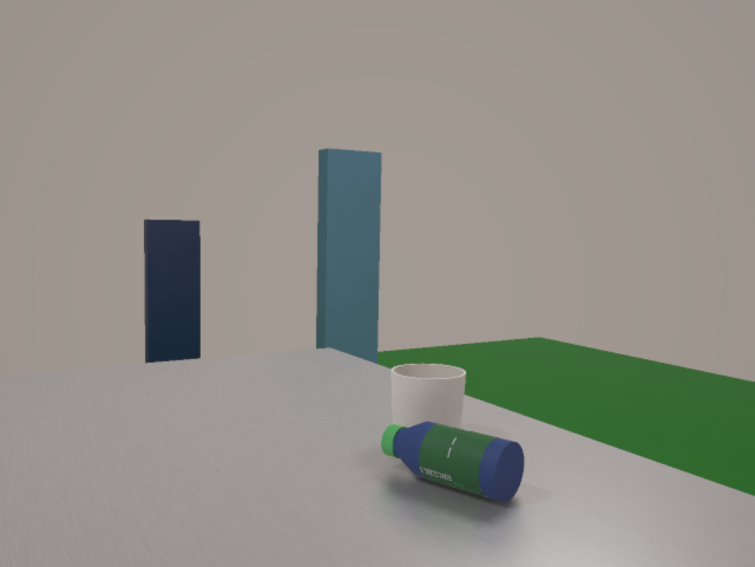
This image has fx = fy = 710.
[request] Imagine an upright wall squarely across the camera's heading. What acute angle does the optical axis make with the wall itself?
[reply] 85 degrees
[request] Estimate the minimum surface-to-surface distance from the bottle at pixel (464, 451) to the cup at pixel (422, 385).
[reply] 3.1 centimeters
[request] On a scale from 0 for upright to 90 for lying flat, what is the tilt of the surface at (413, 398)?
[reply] 3 degrees
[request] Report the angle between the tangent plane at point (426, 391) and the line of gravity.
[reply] 3 degrees
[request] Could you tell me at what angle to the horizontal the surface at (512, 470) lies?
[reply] 90 degrees
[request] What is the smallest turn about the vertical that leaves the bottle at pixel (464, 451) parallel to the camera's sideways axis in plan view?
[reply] 40 degrees
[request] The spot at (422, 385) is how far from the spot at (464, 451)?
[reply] 11.9 centimeters
